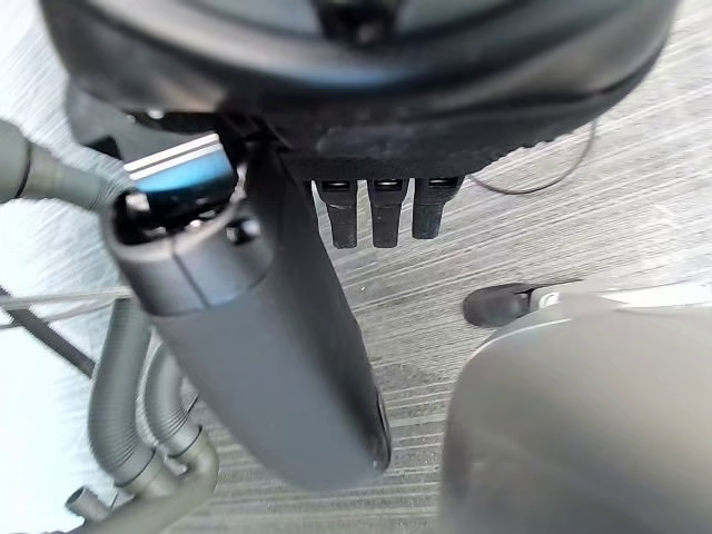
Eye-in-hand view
**Question:** quick check: pixel column 306, row 464 or pixel column 613, row 368 closer to cam? Tell me briefly.
**Answer:** pixel column 306, row 464

**Question:** Pixel column 243, row 500 — depth (millimeters)? Tell me briefly.
**Answer:** Its depth is about 796 mm.

**Question:** Taking 1300 mm as the threshold, is pixel column 603, row 210 beyond it from the camera?
**Answer:** no

**Question:** How far does pixel column 689, row 26 lie from the point of view of this shot (millimeters)? Tell me briefly.
**Answer:** I'd say 494 mm.

